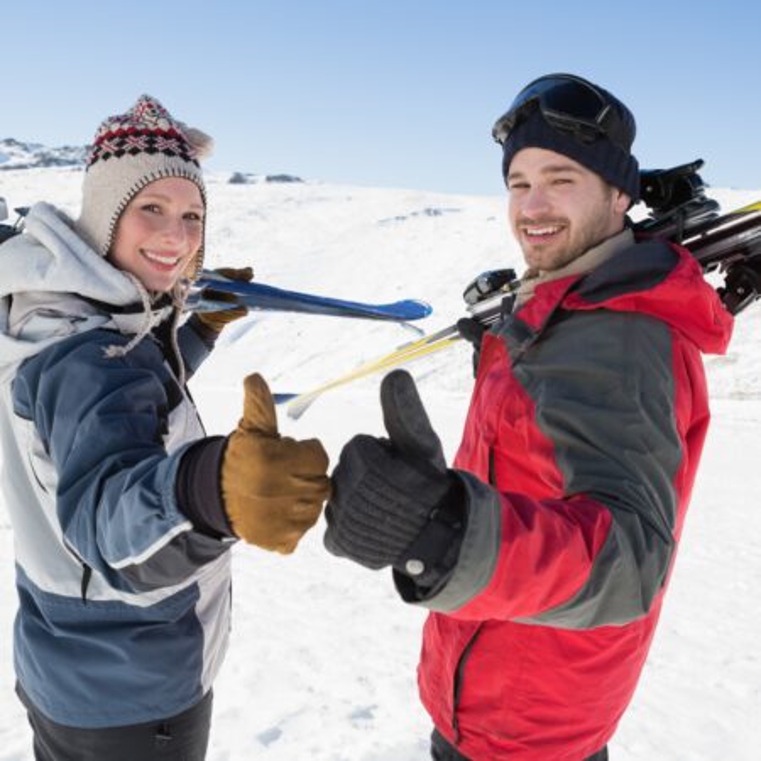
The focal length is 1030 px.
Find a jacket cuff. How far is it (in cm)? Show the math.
Pixel: (467, 552)
Opposite edges: (433, 609), (494, 491)
Size in pixels = √((494 - 433)² + (609 - 491)²) = 133 px
Physical size ≈ 12.7 cm
Distance = focal length × physical size / size in pixels = 1030 × 12.7 / 133 = 98.4 cm
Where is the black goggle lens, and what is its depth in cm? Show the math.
Pixel: (563, 109)
Opposite edges: (511, 105), (618, 120)
Size in pixels = √((618 - 511)² + (120 - 105)²) = 108 px
Physical size ≈ 15.4 cm
Distance = focal length × physical size / size in pixels = 1030 × 15.4 / 108 = 146.9 cm
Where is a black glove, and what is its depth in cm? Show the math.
Pixel: (389, 484)
Opposite edges: (367, 567), (411, 377)
Size in pixels = √((411 - 367)² + (567 - 377)²) = 195 px
Physical size ≈ 18.3 cm
Distance = focal length × physical size / size in pixels = 1030 × 18.3 / 195 = 96.7 cm
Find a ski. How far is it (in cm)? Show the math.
Pixel: (298, 301)
Opposite edges: (191, 291), (430, 313)
Size in pixels = √((430 - 191)² + (313 - 291)²) = 240 px
Physical size ≈ 59.2 cm
Distance = focal length × physical size / size in pixels = 1030 × 59.2 / 240 = 254.1 cm
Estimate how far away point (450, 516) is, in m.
0.977
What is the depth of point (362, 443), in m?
0.960
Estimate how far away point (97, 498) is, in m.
1.085
